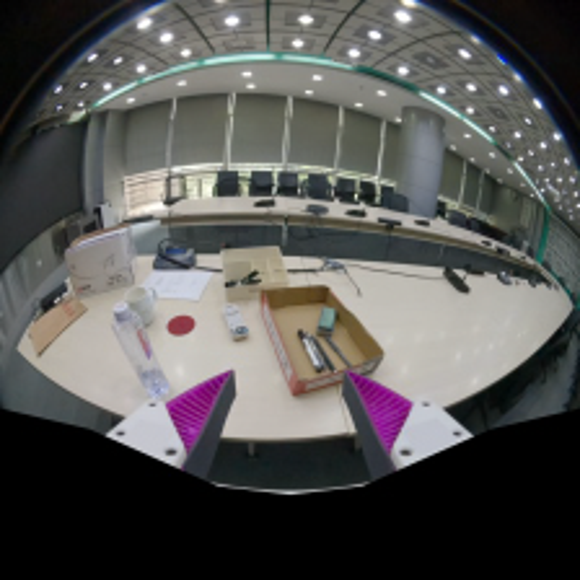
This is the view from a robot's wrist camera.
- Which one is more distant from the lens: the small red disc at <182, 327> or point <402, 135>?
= point <402, 135>
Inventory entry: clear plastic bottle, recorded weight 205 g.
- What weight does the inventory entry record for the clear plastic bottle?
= The recorded weight is 205 g.
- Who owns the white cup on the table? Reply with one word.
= Unknown
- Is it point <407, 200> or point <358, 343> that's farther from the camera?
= point <407, 200>
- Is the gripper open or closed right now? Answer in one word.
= Open
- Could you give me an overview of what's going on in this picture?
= A gripper with magenta ridged fingers reaches toward a pale table in a large meeting room. On the table are a clear bottle, a white cup, a red disc, some papers and a few boxes, one of them an open box with small items inside. Behind it are a long table, a row of dark chairs and tall windows with blinds.
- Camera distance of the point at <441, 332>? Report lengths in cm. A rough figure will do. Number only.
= 68
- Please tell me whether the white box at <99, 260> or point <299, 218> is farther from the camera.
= point <299, 218>
